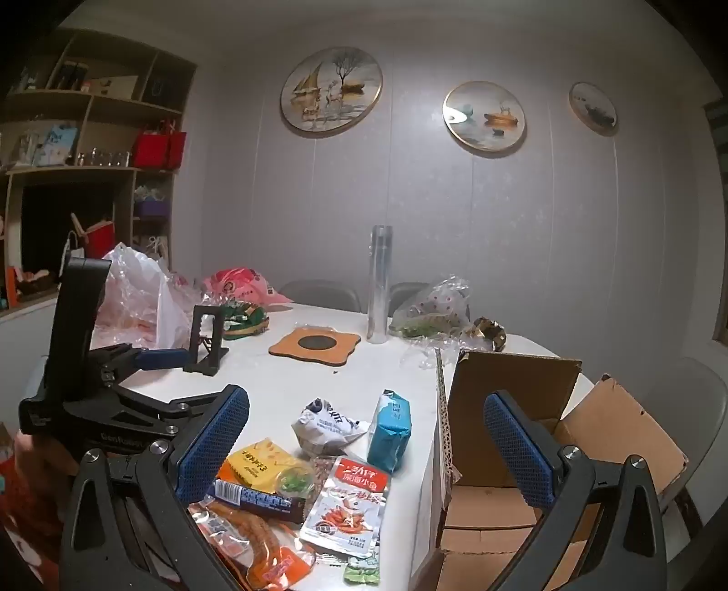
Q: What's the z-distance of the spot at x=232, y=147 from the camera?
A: Depth: 140.0cm.
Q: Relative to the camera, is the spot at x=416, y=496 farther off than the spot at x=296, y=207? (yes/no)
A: No.
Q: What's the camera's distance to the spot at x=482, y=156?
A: Estimated at 107.1cm.
